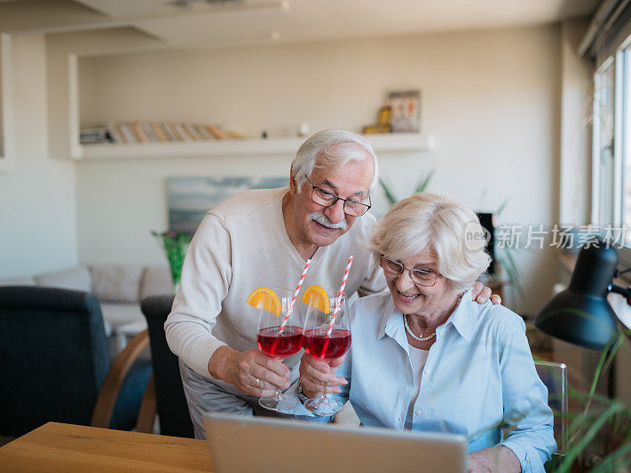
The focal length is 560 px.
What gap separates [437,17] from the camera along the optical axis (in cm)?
461

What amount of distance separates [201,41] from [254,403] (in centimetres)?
417

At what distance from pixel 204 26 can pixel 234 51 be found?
86 centimetres

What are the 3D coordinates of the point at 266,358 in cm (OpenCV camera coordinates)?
(-11, 27, 125)

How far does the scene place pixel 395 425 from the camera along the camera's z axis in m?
1.42

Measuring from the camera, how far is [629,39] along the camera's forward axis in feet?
11.0

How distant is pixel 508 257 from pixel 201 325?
13.0ft

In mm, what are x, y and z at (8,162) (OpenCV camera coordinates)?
(-2806, -673, 5114)

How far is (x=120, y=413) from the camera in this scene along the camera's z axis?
2.73 m

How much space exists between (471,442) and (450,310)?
347 millimetres

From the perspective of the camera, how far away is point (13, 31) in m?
5.05

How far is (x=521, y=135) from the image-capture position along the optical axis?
16.5 ft

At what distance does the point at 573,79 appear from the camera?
472cm

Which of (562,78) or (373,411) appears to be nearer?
(373,411)

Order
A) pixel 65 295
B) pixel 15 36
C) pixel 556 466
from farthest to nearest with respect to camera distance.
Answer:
pixel 15 36 > pixel 65 295 > pixel 556 466

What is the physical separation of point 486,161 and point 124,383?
3.66 metres

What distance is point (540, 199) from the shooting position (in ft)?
16.4

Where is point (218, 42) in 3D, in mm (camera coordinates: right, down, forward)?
(-898, -1804, 5228)

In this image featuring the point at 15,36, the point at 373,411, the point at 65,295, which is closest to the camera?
the point at 373,411

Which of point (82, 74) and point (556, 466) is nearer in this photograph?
point (556, 466)

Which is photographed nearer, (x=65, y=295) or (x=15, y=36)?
(x=65, y=295)

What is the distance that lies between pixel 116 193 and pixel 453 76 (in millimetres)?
3682

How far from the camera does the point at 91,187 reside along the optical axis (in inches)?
243
